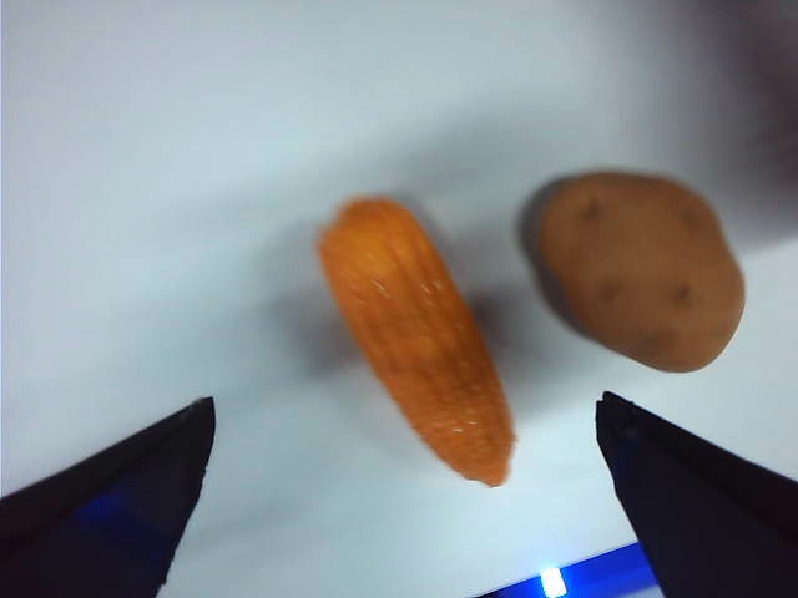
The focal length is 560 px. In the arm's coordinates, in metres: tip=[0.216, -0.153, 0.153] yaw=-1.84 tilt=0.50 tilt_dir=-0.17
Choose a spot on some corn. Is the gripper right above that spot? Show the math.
Corn: pixel (418, 340)
Where the gripper would land: (421, 400)
Offset right in the image ≈ -0.001 m
Offset up in the image ≈ 0.023 m
Image right, in the arm's axes = (cos(yaw), sin(yaw)) = (cos(-1.84), sin(-1.84)) = (-0.266, -0.964)
Image up, in the arm's axes = (-sin(yaw), cos(yaw)) = (0.964, -0.266)
Move = offset right · image right + offset up · image up = -0.001 · (-0.266, -0.964) + 0.023 · (0.964, -0.266) = (0.022, -0.005) m
Goal = tip + move = (0.216, -0.153) + (0.022, -0.005) = (0.238, -0.158) m
Length of the move = √(0.022² + (-0.005)²) = 0.023 m
Lined up (within 0.02 m)? 0.023 ≥ 0.02, so no
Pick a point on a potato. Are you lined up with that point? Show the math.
Potato: pixel (639, 268)
Where the gripper would land: (421, 400)
Offset right in the image ≈ 0.080 m
Offset up in the image ≈ 0.048 m
Image right, in the arm's axes = (cos(yaw), sin(yaw)) = (cos(-1.84), sin(-1.84)) = (-0.266, -0.964)
Image up, in the arm's axes = (-sin(yaw), cos(yaw)) = (0.964, -0.266)
Move = offset right · image right + offset up · image up = 0.080 · (-0.266, -0.964) + 0.048 · (0.964, -0.266) = (0.025, -0.090) m
Goal = tip + move = (0.216, -0.153) + (0.025, -0.090) = (0.241, -0.243) m
Length of the move = √(0.025² + (-0.090)²) = 0.093 m
Lined up (within 0.02 m)? 0.093 ≥ 0.02, so no
